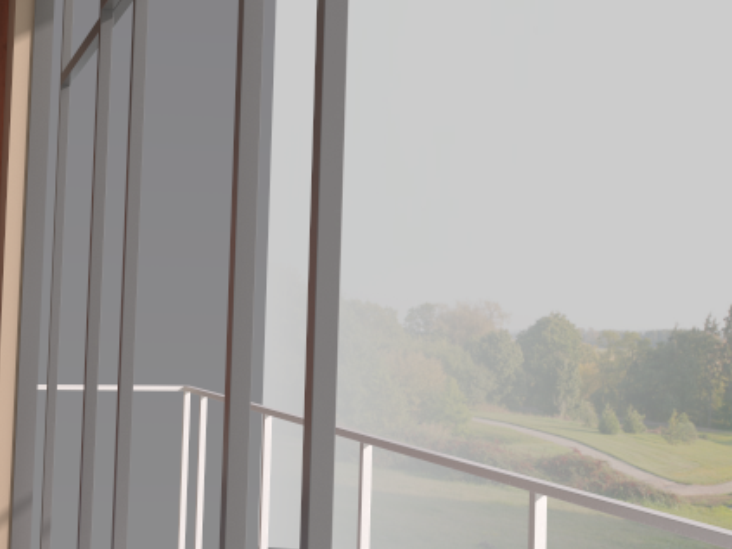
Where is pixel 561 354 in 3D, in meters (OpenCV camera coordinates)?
(3.04, 1.24, 23.74)

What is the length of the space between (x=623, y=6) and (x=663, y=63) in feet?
3.68

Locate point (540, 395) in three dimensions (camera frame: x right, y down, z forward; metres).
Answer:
(2.73, 1.88, 23.85)

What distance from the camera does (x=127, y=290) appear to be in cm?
435

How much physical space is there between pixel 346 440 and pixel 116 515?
20892 millimetres

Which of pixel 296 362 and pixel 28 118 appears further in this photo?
pixel 296 362

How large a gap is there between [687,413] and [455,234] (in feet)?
15.2

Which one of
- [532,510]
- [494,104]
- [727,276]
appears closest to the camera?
[532,510]

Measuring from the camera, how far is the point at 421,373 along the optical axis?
2465 centimetres

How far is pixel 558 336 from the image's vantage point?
936 inches

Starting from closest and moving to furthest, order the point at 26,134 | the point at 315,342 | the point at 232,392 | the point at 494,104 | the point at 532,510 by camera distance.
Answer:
the point at 315,342 → the point at 232,392 → the point at 532,510 → the point at 26,134 → the point at 494,104

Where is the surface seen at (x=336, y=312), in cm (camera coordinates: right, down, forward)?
(-4, 6, 231)

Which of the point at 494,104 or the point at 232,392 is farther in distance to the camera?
the point at 494,104

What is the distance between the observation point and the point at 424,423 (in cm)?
2460

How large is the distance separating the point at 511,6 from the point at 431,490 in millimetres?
7821

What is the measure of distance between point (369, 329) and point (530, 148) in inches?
156

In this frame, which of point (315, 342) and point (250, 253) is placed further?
point (250, 253)

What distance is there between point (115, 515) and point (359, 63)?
21.4m

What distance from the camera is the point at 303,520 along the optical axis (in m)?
2.32

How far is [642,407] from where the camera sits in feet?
76.1

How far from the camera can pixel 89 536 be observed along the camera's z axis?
4797 millimetres

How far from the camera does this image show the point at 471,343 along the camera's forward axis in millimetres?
24339

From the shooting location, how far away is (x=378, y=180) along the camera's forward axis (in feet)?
82.3
